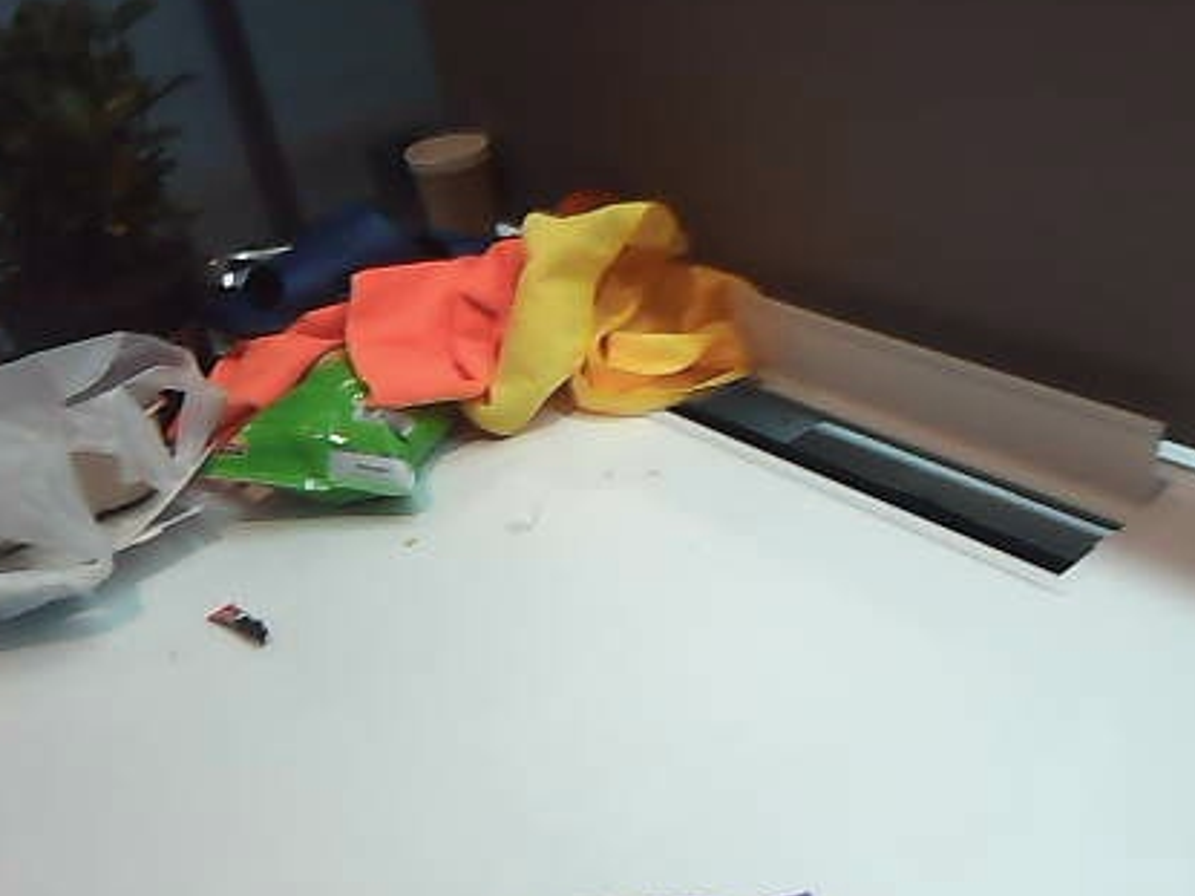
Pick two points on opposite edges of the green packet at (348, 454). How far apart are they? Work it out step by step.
True span ≈ 11.0 cm
Edge pixels: (269, 410), (410, 488)
Span in pixels = √((410 − 269)² + (488 − 410)²) = 161 px
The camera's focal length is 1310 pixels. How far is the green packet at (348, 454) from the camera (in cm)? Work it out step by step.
Distance = focal length × true span ÷ span in pixels = 1310 × 11.0 ÷ 161 = 89.5 cm
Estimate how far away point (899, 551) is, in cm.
79.3
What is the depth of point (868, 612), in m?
0.748
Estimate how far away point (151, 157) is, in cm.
94.4
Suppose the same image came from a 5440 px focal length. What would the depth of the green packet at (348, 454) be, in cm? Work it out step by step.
Distance = focal length × true span ÷ span in pixels = 5440 × 11.0 ÷ 161 = 371.7 cm
